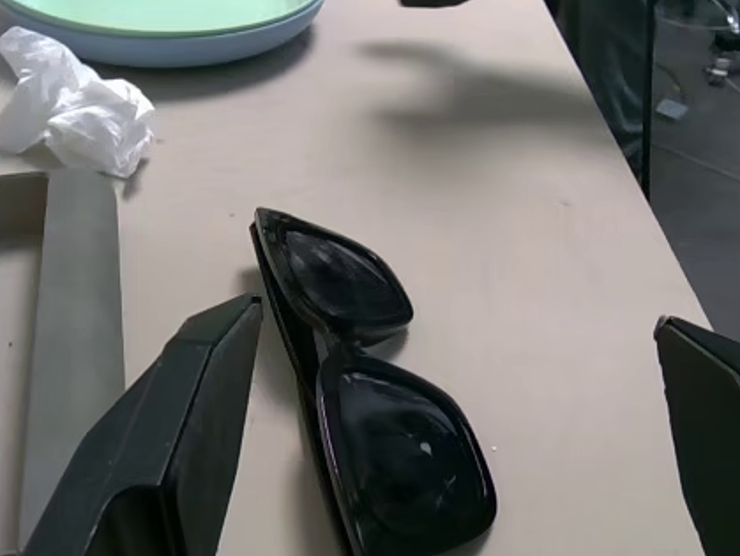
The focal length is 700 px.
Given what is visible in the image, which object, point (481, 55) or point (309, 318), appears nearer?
point (309, 318)

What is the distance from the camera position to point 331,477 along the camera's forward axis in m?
0.195

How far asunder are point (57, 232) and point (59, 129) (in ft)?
0.279

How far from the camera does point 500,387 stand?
23.8 cm

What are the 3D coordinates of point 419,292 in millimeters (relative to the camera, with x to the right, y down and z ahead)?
(19, 6, 275)

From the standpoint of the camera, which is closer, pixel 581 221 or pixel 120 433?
pixel 120 433

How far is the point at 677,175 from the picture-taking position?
1885 millimetres

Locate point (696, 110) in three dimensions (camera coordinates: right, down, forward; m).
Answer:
(1.035, -0.533, 2.171)

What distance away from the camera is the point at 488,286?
0.278 meters

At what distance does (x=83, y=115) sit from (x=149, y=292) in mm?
97

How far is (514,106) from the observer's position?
0.392 meters

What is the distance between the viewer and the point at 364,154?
1.144 ft

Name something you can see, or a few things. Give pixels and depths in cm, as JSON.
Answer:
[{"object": "pale-blue plate", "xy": [214, 41], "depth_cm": 37.4}]

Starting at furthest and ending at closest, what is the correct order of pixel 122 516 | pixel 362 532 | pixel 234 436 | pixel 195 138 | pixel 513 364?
pixel 195 138 > pixel 513 364 > pixel 362 532 > pixel 234 436 > pixel 122 516

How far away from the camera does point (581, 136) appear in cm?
37.4

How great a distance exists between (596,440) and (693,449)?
122 millimetres

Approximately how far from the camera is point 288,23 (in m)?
0.398

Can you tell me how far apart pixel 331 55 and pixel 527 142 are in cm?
13.6
